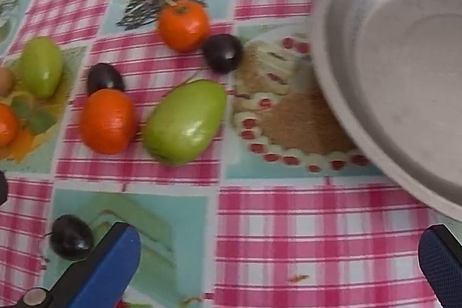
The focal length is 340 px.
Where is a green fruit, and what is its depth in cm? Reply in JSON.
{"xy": [183, 123], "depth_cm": 17.3}
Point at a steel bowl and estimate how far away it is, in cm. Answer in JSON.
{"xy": [460, 76], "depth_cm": 20.8}
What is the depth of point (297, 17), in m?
0.239
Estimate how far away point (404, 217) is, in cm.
17.1
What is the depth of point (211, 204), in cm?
18.3
